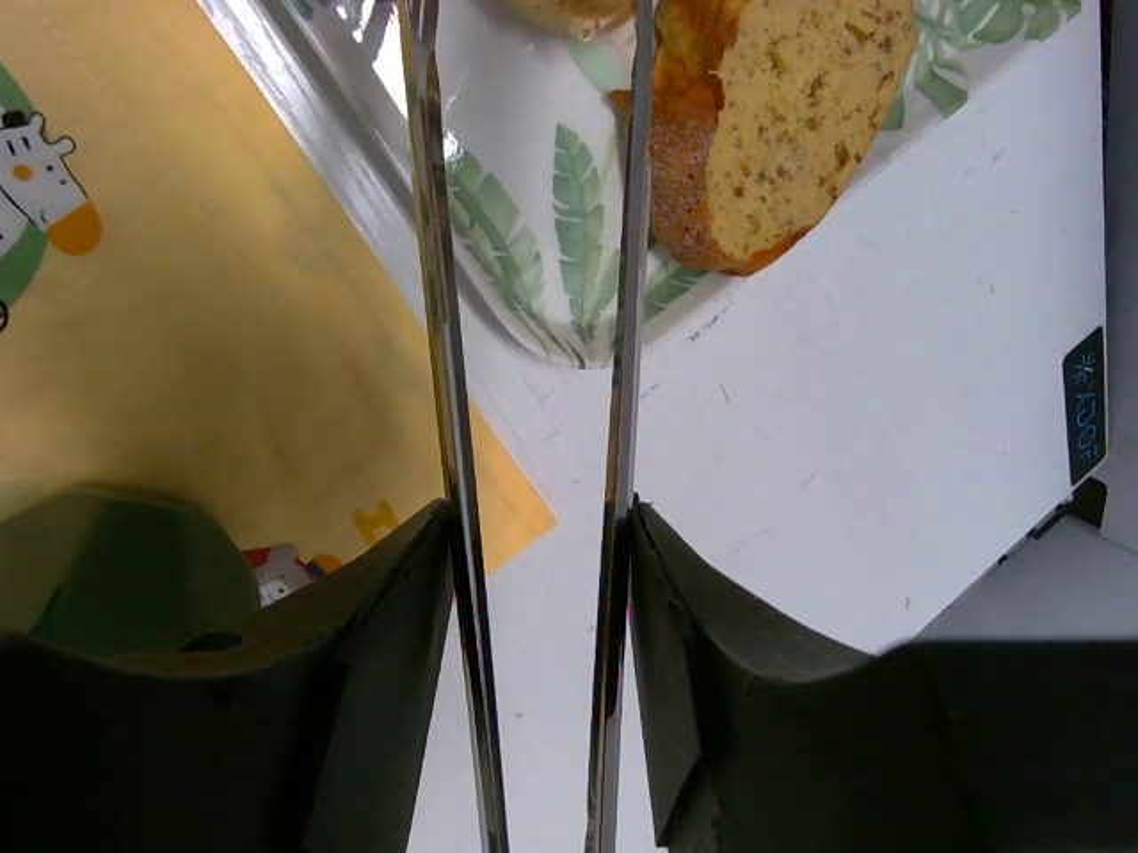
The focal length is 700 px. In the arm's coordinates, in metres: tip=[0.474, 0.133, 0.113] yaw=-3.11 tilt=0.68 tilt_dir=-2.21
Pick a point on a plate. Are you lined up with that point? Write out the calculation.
Plate: pixel (527, 116)
Going straight down, the gripper lands at: (421, 392)
Offset right in the picture ≈ 0.036 m
Offset up in the picture ≈ 0.083 m
Picture right, in the arm's axes = (cos(yaw), sin(yaw)) = (cos(-3.11), sin(-3.11)) = (-1.000, -0.032)
Picture up, in the arm's axes = (-sin(yaw), cos(yaw)) = (0.032, -1.000)
Move = offset right × picture right + offset up × picture up = 0.036 × (-1.000, -0.032) + 0.083 × (0.032, -1.000) = (-0.033, -0.084) m
Target = tip + move = (0.474, 0.133) + (-0.033, -0.084) = (0.441, 0.049) m
Length of the move = √((-0.033)² + (-0.084)²) = 0.090 m
Lined up (within 0.02 m)? 0.090 ≥ 0.02, so no
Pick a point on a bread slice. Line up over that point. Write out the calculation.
Bread slice: pixel (776, 89)
Going straight down, the gripper lands at: (421, 392)
Offset right in the picture ≈ 0.107 m
Offset up in the picture ≈ 0.092 m
Picture right, in the arm's axes = (cos(yaw), sin(yaw)) = (cos(-3.11), sin(-3.11)) = (-1.000, -0.032)
Picture up, in the arm's axes = (-sin(yaw), cos(yaw)) = (0.032, -1.000)
Move = offset right × picture right + offset up × picture up = 0.107 × (-1.000, -0.032) + 0.092 × (0.032, -1.000) = (-0.104, -0.095) m
Target = tip + move = (0.474, 0.133) + (-0.104, -0.095) = (0.370, 0.038) m
Length of the move = √((-0.104)² + (-0.095)²) = 0.141 m
Already lined up (within 0.02 m)? 0.141 ≥ 0.02, so no
